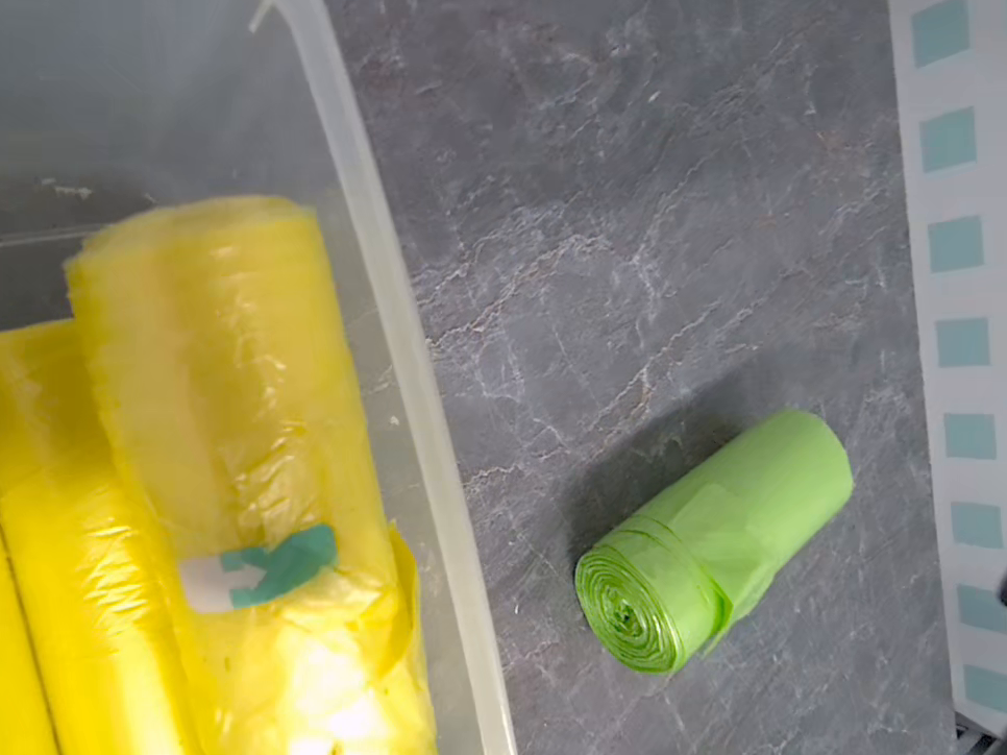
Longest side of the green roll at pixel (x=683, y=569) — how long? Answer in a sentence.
The estimate for the length of the green roll at pixel (x=683, y=569) is 13.2 cm.

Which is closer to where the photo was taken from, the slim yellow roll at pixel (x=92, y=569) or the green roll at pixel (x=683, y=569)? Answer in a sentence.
Of the two, the slim yellow roll at pixel (x=92, y=569) and the green roll at pixel (x=683, y=569), the one nearest the camera is the slim yellow roll.

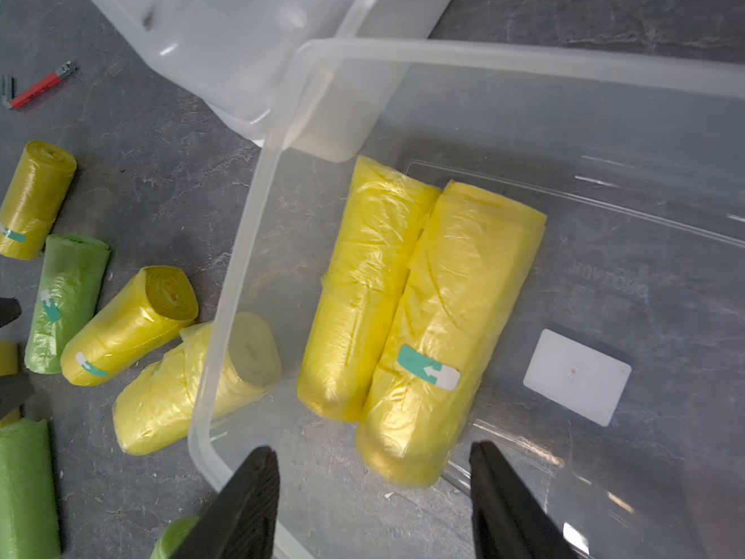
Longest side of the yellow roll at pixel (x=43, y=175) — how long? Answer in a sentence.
The estimate for the length of the yellow roll at pixel (x=43, y=175) is 13.2 cm.

